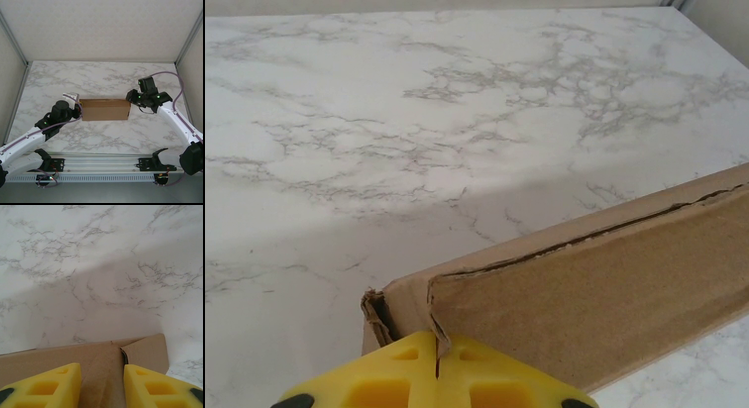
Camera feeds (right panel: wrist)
teleop check: sideways distance from claw to the box at column 595, row 286? [mm]
Right: 49 millimetres

What distance along the pointing axis separates the jaws from the box at column 595, row 286? [mm]
Roughly 31 millimetres

